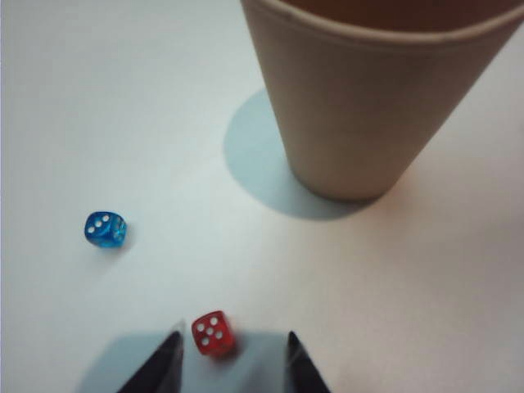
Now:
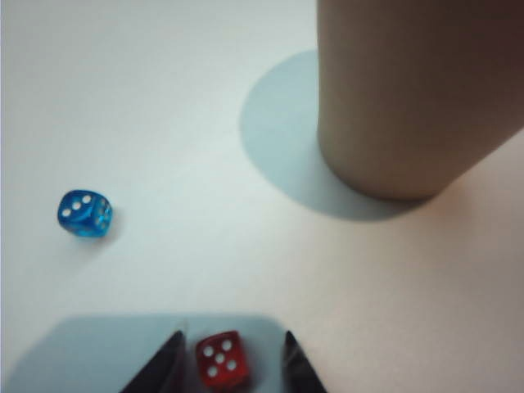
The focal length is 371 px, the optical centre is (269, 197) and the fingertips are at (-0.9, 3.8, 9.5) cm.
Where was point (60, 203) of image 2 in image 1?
[86, 223]
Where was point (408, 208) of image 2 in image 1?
[361, 206]
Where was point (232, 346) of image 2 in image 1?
[218, 321]
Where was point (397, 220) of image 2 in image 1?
[353, 218]
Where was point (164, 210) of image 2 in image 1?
[167, 222]
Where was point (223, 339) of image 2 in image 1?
[211, 317]
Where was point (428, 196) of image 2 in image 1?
[376, 196]
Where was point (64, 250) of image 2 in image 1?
[90, 259]
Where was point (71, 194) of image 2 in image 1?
[94, 215]
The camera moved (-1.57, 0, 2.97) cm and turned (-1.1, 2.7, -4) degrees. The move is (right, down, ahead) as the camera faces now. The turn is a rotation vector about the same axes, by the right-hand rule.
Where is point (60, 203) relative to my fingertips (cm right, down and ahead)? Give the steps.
In image 1: (86, 223)
Lens distortion: small
Without the rotation = (86, 223) rotated by (1.1, -2.7, 4) degrees = (63, 203)
Parallax in x = 63 − 60 = 3 px, too small to triangulate
Depth ≈ 11.2 cm
Right of the camera = (x − centre x) × depth ÷ focal length = (60 − 269) × 11.2 ÷ 371 = -6.3 cm
Down from the camera = (y − centre y) × depth ÷ focal length = (203 − 197) × 11.2 ÷ 371 = 0.2 cm
From the fingertips = (right, down, depth) − fingertips = (-6.3, 0.2, 11.2) − (-0.9, 3.8, 9.5) = (-5.4, -3.6, 1.7) cm
If I closed now, would that point be between the fingertips? no
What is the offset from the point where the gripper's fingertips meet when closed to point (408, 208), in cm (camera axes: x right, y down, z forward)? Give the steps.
In image 1: (361, 206)
Lens distortion: small
Without the rotation = (361, 206) rotated by (1.1, -2.7, 4) degrees = (342, 205)
Parallax in x = 342 − 408 = -66 px
Pixels from centre = 342 − 269 = 73 px
Depth = (focal length × move right − pixels from centre × move ahead) ÷ parallax = (371 × (-1.57) − 73 × 2.97) ÷ (-66) = (-582.47 − 216.81) ÷ (-66) = -799.28 ÷ (-66) = 12.1 cm
Right of the camera = (x − centre x) × depth ÷ focal length = (408 − 269) × 12.1 ÷ 371 = 4.5 cm
Down from the camera = (y − centre y) × depth ÷ focal length = (208 − 197) × 12.1 ÷ 371 = 0.4 cm
From the fingertips = (right, down, depth) − fingertips = (4.5, 0.4, 12.1) − (-0.9, 3.8, 9.5) = (5.4, -3.4, 2.6) cm
If I closed now, would that point be between the fingertips? no
